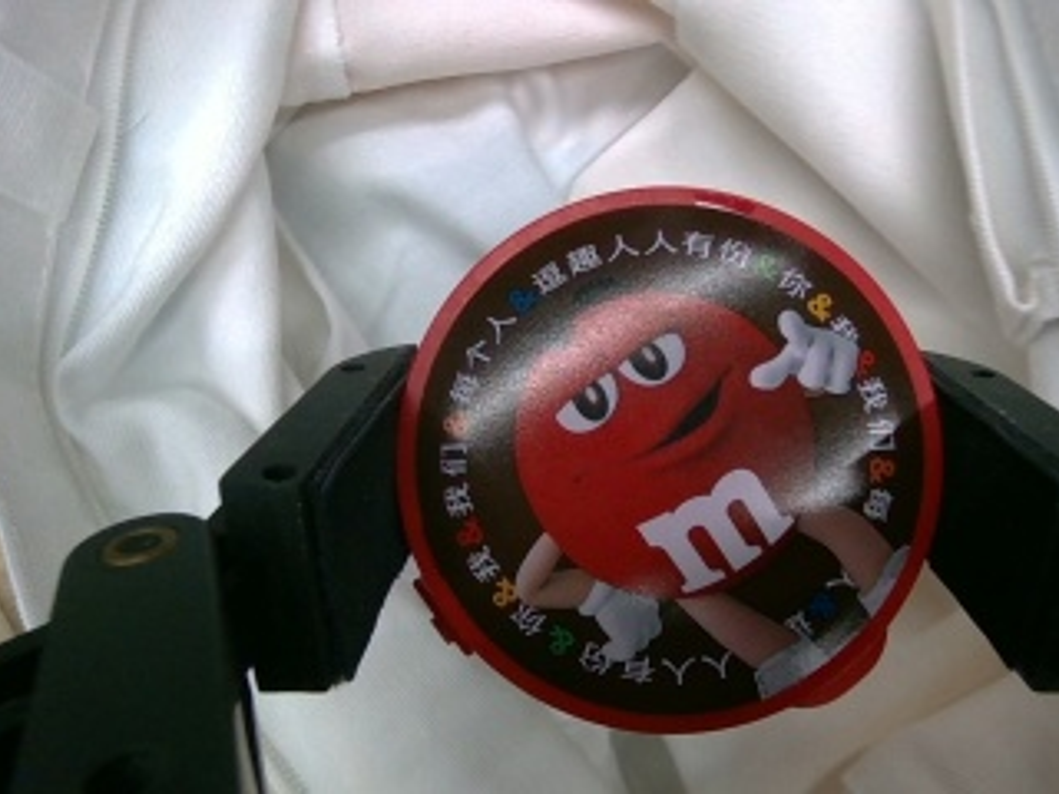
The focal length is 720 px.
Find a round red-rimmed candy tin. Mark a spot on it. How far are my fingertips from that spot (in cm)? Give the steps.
Where the fingertips would meet: at (676, 410), depth: about 11.2 cm
Round red-rimmed candy tin: at (673, 458), depth: about 8.7 cm
Forward = object depth - fingertip depth = 8.7 - 11.2 = -2.5 cm
Right of the fingertips: about -0.2 cm
Down from the fingertips: about 0.5 cm
Straight-line distance = sqrt(forward^2 + right^2 + down^2) = sqrt((-2.5)^2 + (-0.2)^2 + 0.5^2) = 2.6 cm
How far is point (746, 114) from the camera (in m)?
0.200
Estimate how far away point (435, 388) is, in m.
0.089
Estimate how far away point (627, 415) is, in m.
0.088
